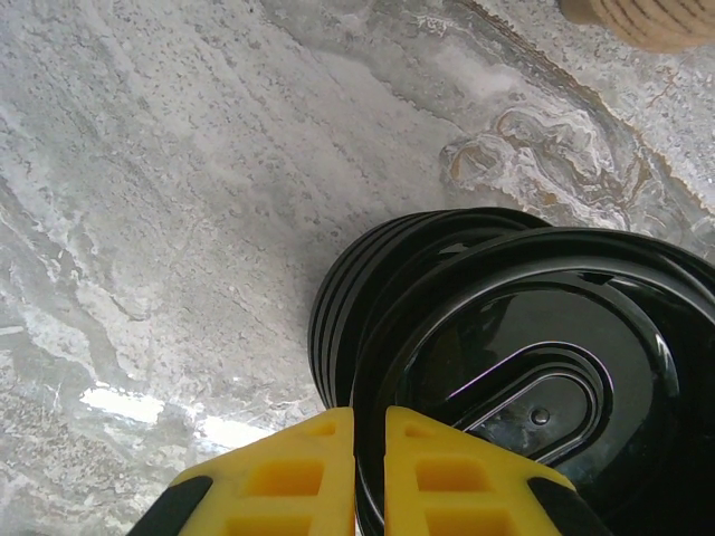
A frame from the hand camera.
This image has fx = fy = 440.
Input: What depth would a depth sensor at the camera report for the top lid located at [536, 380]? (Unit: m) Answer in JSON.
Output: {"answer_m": 0.101}
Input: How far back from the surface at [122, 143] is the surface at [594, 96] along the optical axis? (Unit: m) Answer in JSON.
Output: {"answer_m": 0.040}
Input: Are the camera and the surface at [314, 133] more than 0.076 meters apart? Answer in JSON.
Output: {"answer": true}
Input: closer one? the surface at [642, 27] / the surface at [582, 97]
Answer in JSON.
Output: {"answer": "surface at [642, 27]"}
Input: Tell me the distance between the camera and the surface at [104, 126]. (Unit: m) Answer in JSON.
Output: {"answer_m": 0.145}
